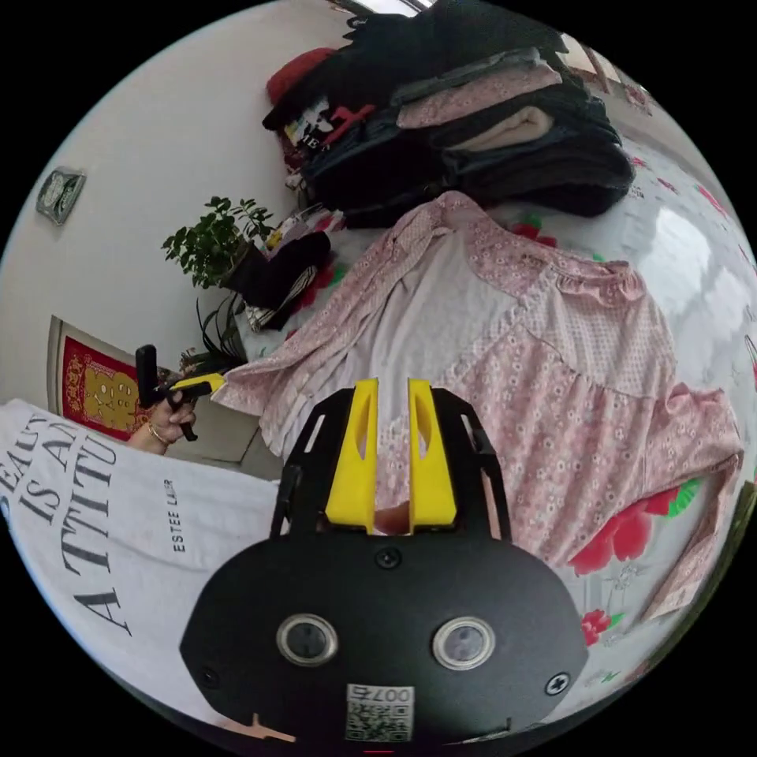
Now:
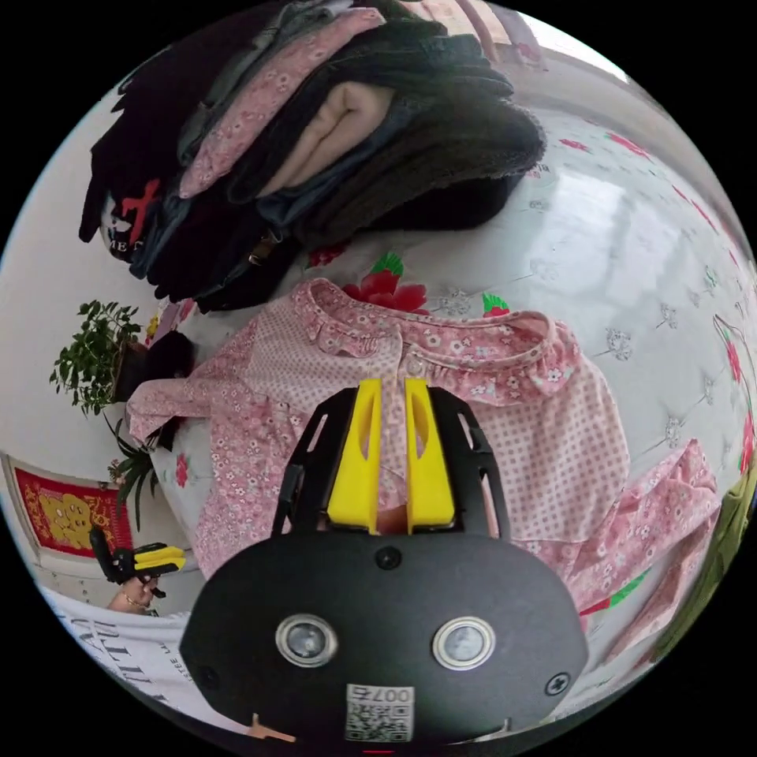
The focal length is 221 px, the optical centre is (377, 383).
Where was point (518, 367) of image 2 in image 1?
[612, 282]
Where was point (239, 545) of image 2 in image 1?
hidden
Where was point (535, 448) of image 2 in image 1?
[621, 336]
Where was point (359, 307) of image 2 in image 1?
[513, 237]
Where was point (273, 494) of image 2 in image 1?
[415, 344]
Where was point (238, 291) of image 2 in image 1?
[397, 213]
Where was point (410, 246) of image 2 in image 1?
[546, 215]
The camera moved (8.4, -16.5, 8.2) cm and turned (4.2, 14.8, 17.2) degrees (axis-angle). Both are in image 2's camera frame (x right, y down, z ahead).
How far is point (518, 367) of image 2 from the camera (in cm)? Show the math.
Match in image 1: (612, 282)
Lens distortion: too large to triangulate
Estimated depth: about 14.2 cm
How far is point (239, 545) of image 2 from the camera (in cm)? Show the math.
Match in image 1: hidden, so can't triangulate
Estimated depth: about 23.0 cm
